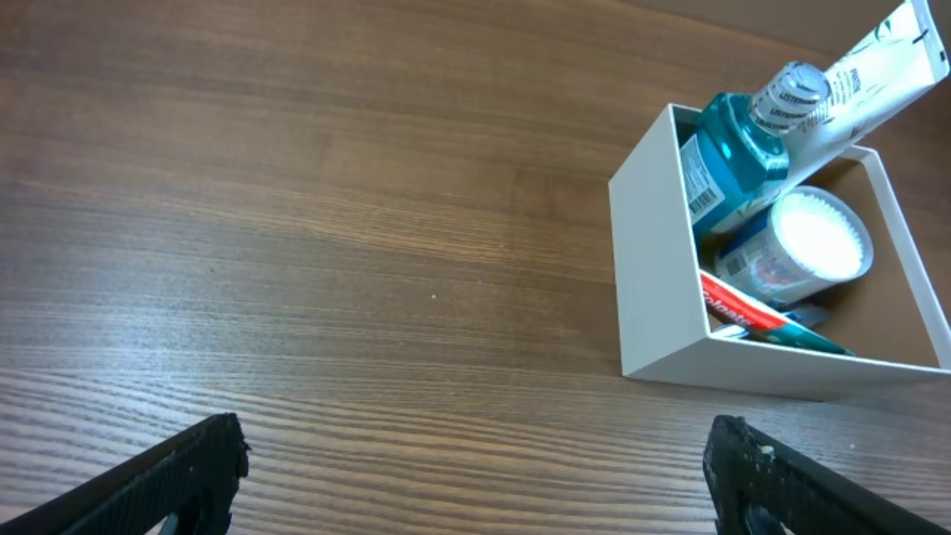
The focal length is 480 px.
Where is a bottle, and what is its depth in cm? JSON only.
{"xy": [734, 156], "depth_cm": 31.9}
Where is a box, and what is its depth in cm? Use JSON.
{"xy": [886, 321], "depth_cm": 35.0}
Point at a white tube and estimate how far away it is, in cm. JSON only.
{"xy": [889, 69], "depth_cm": 27.2}
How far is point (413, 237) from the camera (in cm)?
37.9
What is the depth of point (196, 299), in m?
0.325
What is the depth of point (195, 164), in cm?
36.8
